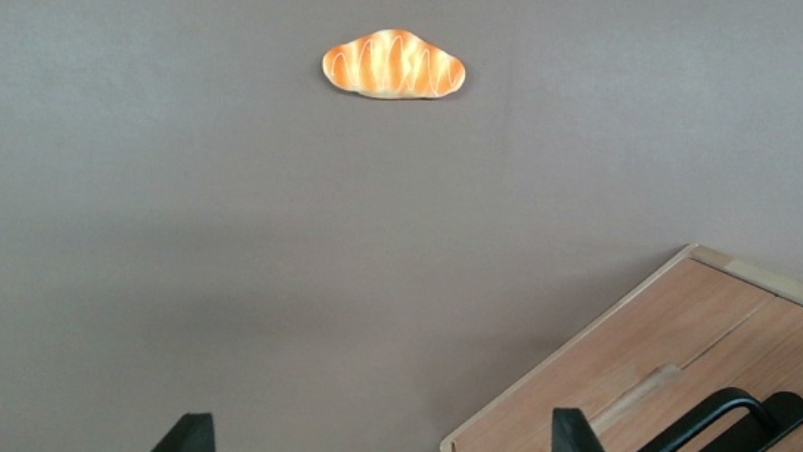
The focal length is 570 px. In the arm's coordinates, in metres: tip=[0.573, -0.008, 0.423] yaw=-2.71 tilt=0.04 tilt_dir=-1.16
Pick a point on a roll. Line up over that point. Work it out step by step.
Roll: pixel (393, 65)
Where the gripper would land: (407, 211)
Offset right in the picture ≈ -0.010 m
Offset up in the picture ≈ 0.139 m
Picture right, in the arm's axes = (cos(yaw), sin(yaw)) = (cos(-2.71), sin(-2.71)) = (-0.908, -0.418)
Picture up, in the arm's axes = (-sin(yaw), cos(yaw)) = (0.418, -0.908)
Move = offset right × picture right + offset up × picture up = -0.010 × (-0.908, -0.418) + 0.139 × (0.418, -0.908) = (0.067, -0.122) m
Target = tip + move = (0.573, -0.008) + (0.067, -0.122) = (0.640, -0.130) m
Distance to move = √(0.067² + (-0.122)²) = 0.139 m
Lined up before the move (within 0.02 m)? 0.139 ≥ 0.02, so no
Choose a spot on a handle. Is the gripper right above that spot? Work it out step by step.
Handle: pixel (713, 430)
Where the gripper would land: (407, 211)
Offset right in the picture ≈ 0.197 m
Offset up in the picture ≈ -0.115 m
Picture right, in the arm's axes = (cos(yaw), sin(yaw)) = (cos(-2.71), sin(-2.71)) = (-0.908, -0.418)
Picture up, in the arm's axes = (-sin(yaw), cos(yaw)) = (0.418, -0.908)
Move = offset right × picture right + offset up × picture up = 0.197 × (-0.908, -0.418) + (-0.115) × (0.418, -0.908) = (-0.227, 0.022) m
Target = tip + move = (0.573, -0.008) + (-0.227, 0.022) = (0.346, 0.014) m
Distance to move = √((-0.227)² + 0.022²) = 0.228 m
Lined up (within 0.02 m)? 0.228 ≥ 0.02, so no
